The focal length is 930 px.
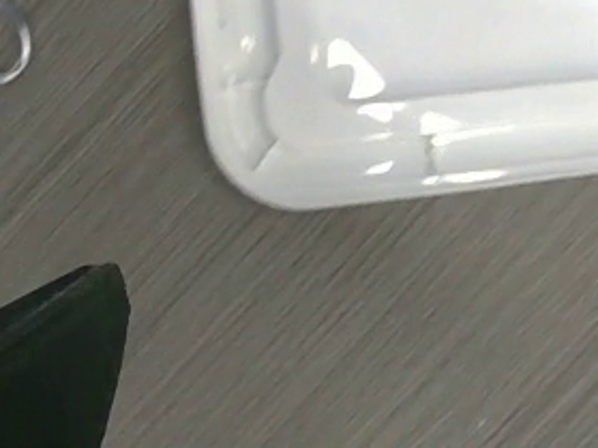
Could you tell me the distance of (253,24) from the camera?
32.8 cm

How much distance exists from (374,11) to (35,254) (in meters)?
0.150

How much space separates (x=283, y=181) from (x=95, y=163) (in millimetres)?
69

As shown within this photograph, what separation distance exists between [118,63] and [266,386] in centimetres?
13.0

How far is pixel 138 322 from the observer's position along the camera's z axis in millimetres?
350

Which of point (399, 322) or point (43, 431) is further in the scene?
point (399, 322)

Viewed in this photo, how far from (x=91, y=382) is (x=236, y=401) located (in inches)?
8.59

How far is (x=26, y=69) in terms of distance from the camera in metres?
0.338

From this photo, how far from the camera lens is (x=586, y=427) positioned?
0.353 m

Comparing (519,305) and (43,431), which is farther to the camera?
(519,305)

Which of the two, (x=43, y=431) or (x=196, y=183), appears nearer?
(x=43, y=431)

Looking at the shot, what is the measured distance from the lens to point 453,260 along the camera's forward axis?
345 mm

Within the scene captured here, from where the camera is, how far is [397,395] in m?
0.352

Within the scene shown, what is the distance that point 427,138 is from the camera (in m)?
0.332

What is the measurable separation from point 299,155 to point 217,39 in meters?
0.049

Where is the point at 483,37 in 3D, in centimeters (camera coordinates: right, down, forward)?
(6.8, -6.8, 33.1)

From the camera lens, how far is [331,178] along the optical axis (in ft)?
1.087

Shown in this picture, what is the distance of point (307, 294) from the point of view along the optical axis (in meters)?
0.347

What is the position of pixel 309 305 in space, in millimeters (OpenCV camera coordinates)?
(5, 30, 348)

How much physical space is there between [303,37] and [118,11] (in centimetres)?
6.6

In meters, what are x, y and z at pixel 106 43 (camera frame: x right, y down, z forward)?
(-0.067, -0.064, 0.336)
